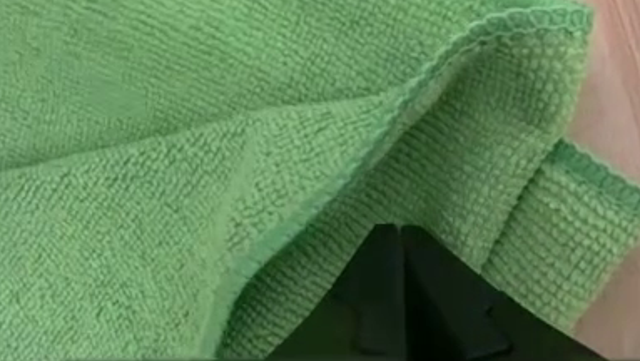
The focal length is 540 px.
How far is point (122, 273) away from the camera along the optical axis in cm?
14.5

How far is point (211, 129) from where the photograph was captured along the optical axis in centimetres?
14.0

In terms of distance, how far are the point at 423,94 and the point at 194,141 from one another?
0.200 feet

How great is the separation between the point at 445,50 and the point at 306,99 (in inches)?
1.49

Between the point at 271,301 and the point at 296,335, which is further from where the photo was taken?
the point at 271,301

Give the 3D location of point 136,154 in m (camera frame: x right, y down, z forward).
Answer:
(-0.049, -0.007, 0.147)

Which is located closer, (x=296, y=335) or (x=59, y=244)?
(x=296, y=335)

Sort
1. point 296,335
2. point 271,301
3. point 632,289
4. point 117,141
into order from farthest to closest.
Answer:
point 117,141, point 271,301, point 632,289, point 296,335

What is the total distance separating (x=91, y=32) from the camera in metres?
0.16

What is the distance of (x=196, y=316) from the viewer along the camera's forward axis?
0.14 m

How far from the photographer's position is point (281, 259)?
129 mm

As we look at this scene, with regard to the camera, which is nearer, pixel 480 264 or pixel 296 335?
pixel 296 335

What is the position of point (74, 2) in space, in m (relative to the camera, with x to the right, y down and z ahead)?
(-0.072, -0.052, 0.161)

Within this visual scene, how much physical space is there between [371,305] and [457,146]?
0.05 metres

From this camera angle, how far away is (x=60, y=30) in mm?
162

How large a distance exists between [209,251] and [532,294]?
0.07 metres

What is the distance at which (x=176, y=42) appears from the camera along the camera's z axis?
146 mm

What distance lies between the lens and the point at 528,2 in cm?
11.1

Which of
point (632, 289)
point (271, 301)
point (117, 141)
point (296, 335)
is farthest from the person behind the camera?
point (117, 141)

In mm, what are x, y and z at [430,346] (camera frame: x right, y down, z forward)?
(16, 24, 79)

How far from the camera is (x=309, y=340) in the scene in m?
0.06

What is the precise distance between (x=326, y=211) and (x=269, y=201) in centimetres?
1.4

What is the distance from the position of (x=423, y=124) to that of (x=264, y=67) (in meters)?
0.04
